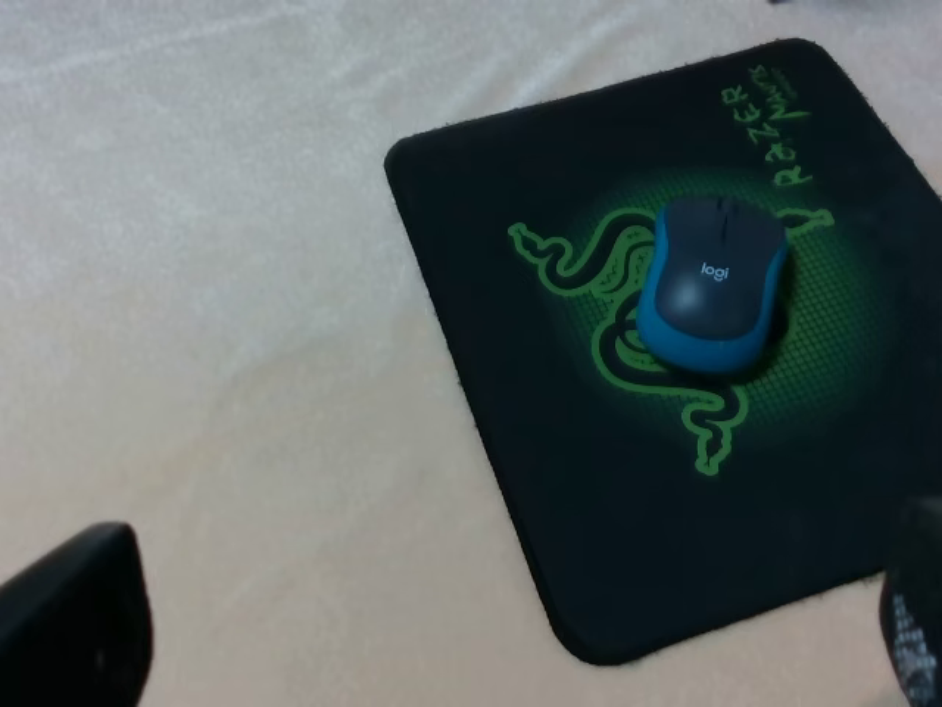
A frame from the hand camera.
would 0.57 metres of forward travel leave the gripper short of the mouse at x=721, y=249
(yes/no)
no
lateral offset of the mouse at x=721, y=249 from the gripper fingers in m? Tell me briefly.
0.100 metres right or so.
